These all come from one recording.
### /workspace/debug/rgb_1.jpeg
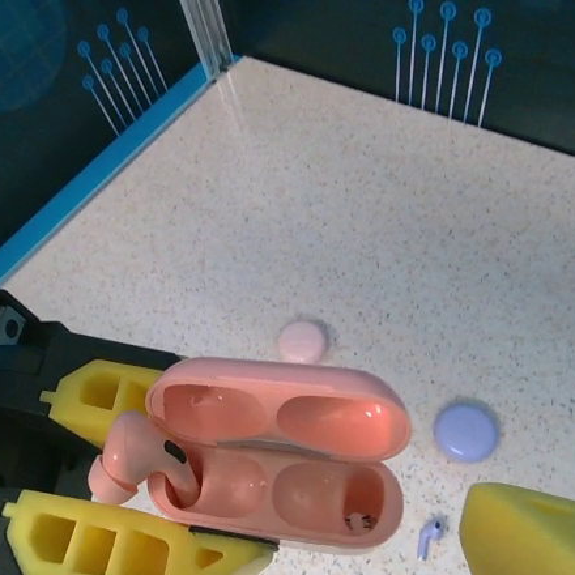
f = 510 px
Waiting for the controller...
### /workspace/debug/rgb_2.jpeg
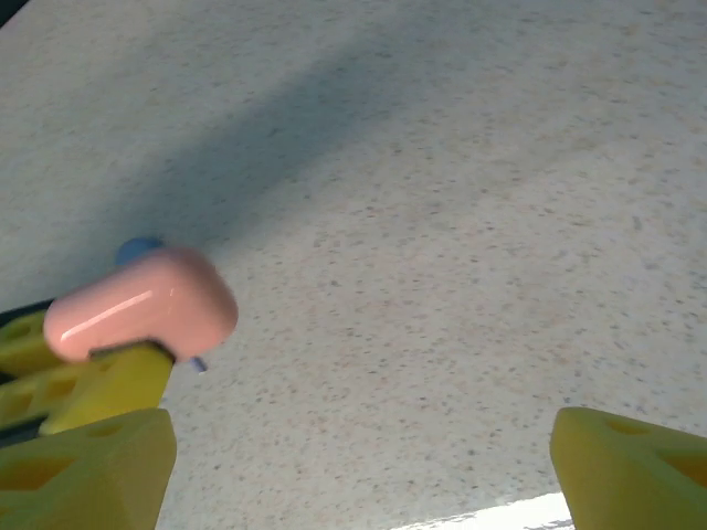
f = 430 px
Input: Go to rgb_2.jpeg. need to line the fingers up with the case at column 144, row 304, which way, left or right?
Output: Confirmed: left.
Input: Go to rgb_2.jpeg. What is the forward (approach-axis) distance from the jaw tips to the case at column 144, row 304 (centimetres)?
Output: The case at column 144, row 304: 5 centimeters.
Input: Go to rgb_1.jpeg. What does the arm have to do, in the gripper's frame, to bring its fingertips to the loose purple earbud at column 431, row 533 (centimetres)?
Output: Looks like 17 centimeters to the right, 26 centimeters down and 22 centimeters forward.
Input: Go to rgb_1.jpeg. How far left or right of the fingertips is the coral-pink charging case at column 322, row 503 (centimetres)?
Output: Roughly 2 centimeters to the right for the coral-pink charging case at column 322, row 503.
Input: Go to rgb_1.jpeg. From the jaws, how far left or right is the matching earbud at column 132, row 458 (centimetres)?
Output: Looks like 2 centimeters to the left.
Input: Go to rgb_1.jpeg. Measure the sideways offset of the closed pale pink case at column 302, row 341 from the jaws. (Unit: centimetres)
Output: Approximately 8 centimeters to the right.
